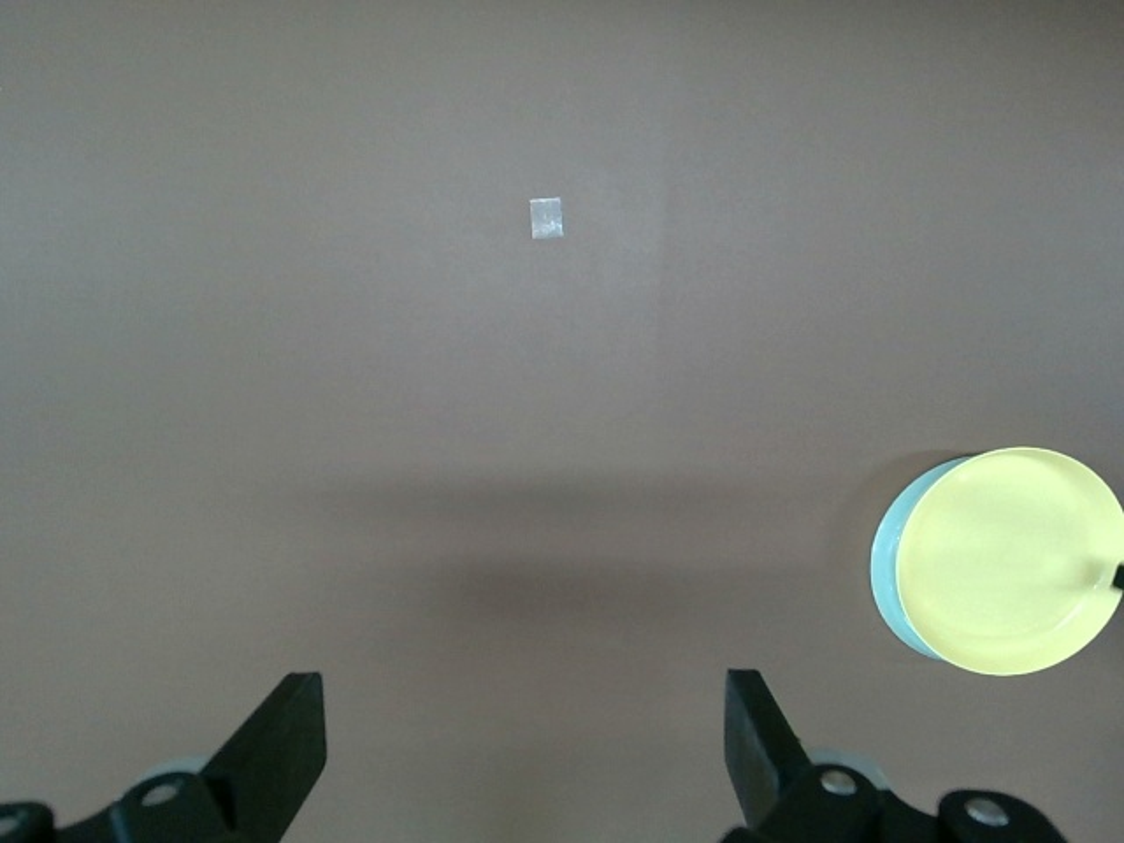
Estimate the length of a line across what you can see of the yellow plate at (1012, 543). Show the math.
True size ≈ 18.4 cm
Opposite edges: (1010, 448), (1010, 673)
Apparent size = 673 − 448 = 225 px
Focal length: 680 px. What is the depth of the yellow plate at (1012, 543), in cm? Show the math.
Distance from the camera = focal length × true size ÷ apparent size = 680 × 18.4 ÷ 225 = 55.6 cm
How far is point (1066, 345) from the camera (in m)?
0.54
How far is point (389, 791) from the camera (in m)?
0.58
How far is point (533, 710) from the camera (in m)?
0.58
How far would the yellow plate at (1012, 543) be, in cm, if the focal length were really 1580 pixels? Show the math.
Distance from the camera = focal length × true size ÷ apparent size = 1580 × 18.4 ÷ 225 = 129.2 cm
